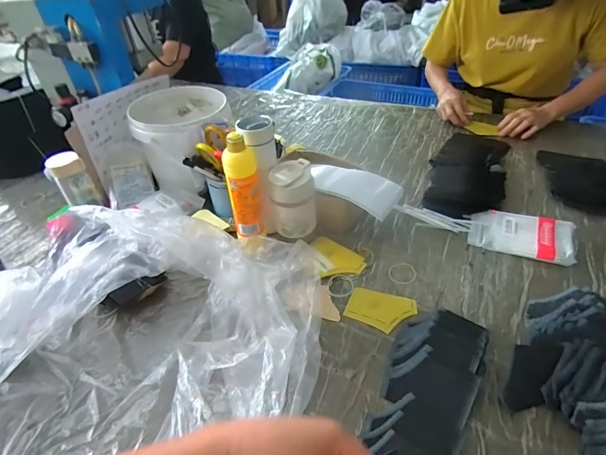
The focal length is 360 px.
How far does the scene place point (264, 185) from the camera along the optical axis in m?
0.643

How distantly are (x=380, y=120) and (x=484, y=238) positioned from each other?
54.3cm

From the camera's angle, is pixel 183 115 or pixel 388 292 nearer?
pixel 388 292

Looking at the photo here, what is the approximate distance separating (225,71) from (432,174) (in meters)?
2.111

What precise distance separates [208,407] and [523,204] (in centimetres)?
71.3

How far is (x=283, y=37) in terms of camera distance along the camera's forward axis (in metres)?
2.339

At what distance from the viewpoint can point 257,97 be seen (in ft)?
4.153

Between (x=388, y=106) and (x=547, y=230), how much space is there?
2.060 ft

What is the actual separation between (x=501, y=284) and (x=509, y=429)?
24.0 centimetres

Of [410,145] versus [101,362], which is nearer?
[101,362]

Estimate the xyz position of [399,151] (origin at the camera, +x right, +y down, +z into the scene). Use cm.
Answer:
(25.3, -19.8, 94.3)

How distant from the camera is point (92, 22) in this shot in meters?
0.734

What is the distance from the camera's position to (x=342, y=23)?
7.434 ft

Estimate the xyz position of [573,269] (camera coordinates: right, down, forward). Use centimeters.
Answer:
(45.9, 7.1, 61.0)

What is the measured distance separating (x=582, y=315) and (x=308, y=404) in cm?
38.5

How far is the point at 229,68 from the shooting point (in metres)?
2.484

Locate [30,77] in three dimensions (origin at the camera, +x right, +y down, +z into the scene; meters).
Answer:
(-0.639, -0.352, 0.844)

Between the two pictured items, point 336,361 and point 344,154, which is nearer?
point 336,361

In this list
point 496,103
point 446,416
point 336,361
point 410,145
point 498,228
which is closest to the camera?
point 446,416

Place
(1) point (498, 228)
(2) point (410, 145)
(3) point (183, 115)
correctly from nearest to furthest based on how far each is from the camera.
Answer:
1. (1) point (498, 228)
2. (3) point (183, 115)
3. (2) point (410, 145)

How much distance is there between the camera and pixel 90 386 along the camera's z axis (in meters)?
0.488

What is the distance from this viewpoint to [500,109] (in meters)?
1.061

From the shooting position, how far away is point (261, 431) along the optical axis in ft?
0.968
